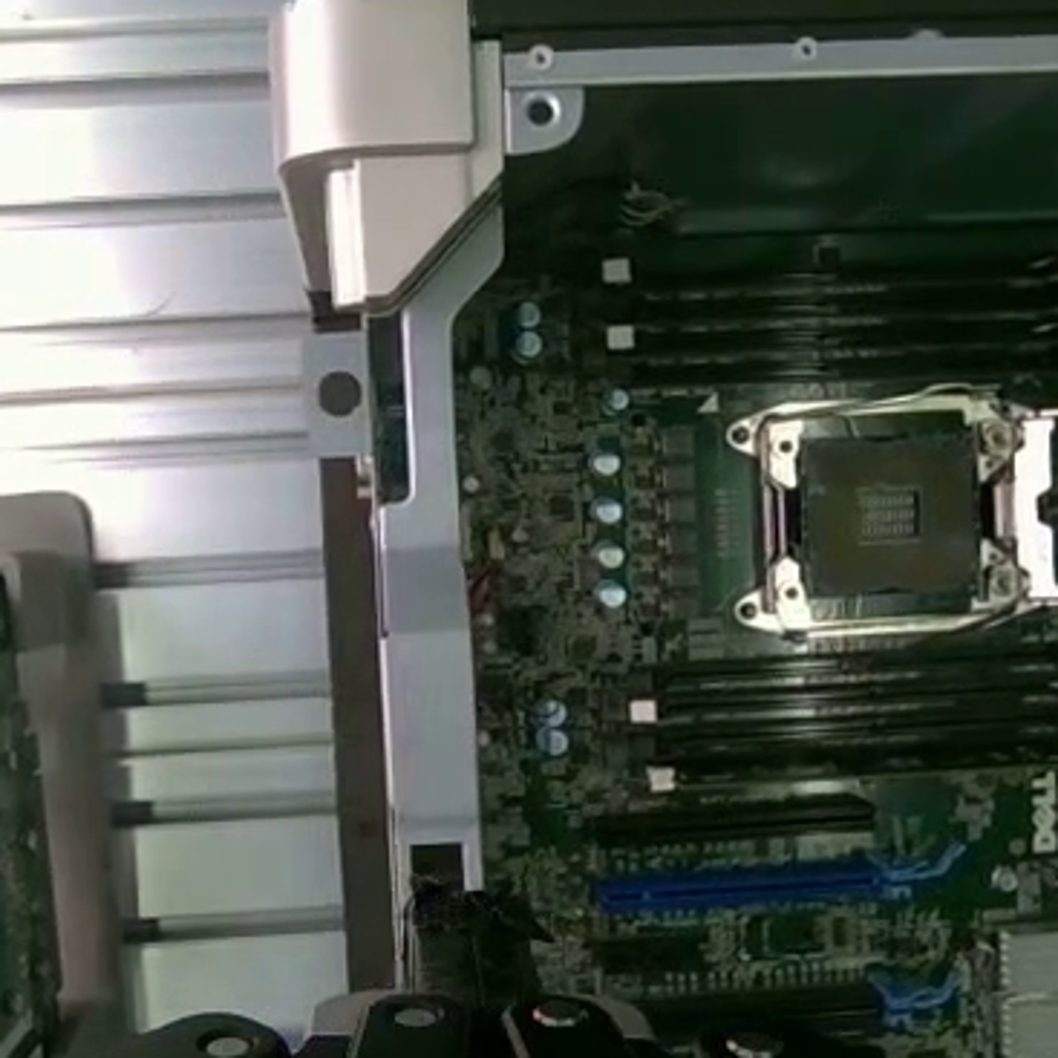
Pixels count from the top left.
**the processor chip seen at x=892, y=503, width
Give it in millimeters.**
56

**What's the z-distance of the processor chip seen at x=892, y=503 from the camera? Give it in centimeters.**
36.2

